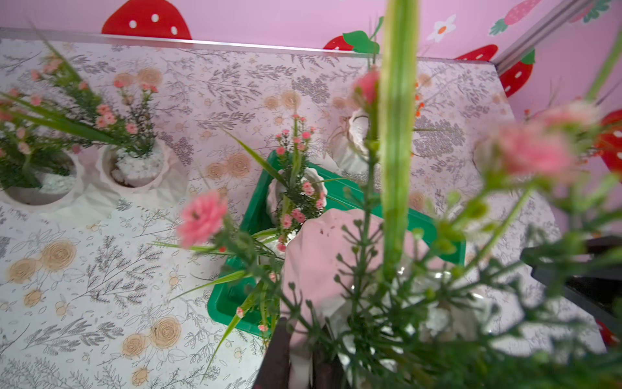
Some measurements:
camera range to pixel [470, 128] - 53.1 cm.
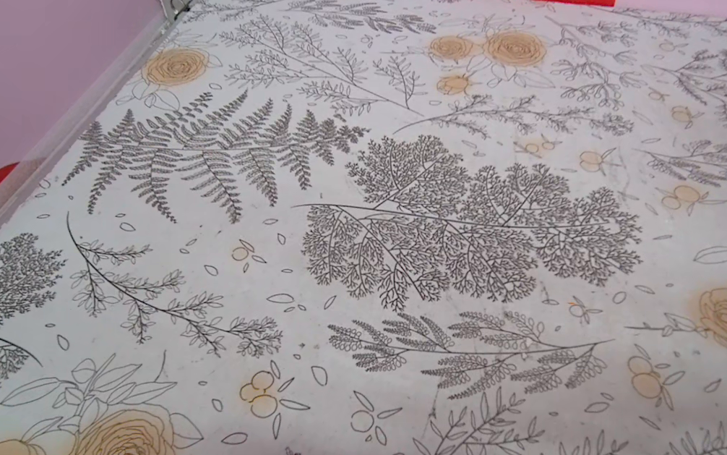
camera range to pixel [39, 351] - 19.6 cm.
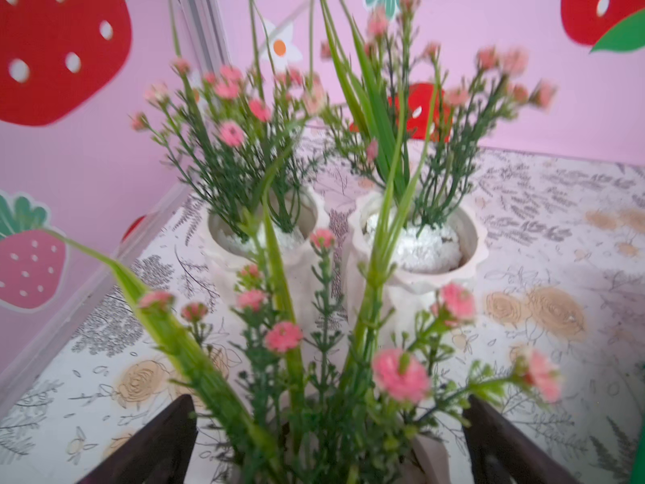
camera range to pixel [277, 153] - 14.3 cm.
